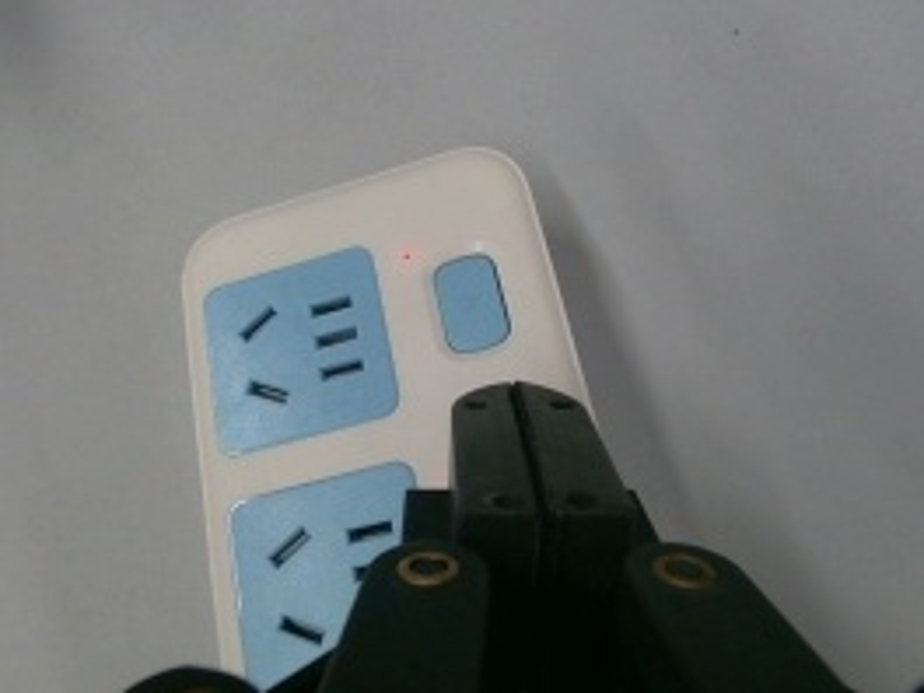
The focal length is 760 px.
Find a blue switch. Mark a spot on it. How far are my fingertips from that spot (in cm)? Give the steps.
Where the fingertips would meet: at (492, 432), depth ≈ 11.2 cm
Blue switch: at (470, 302), depth ≈ 13.5 cm
Ahead = object depth − fingertip depth = 13.5 − 11.2 = 2.3 cm
Right of the fingertips ≈ -0.2 cm
Down from the fingertips ≈ -2.2 cm
Total distance = √(ahead² + right² + down²) = √(2.3² + (-0.2)² + (-2.2)²) = 3.2 cm
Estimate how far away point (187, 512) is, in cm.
16.8
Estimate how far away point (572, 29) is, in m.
0.182
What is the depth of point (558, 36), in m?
0.182
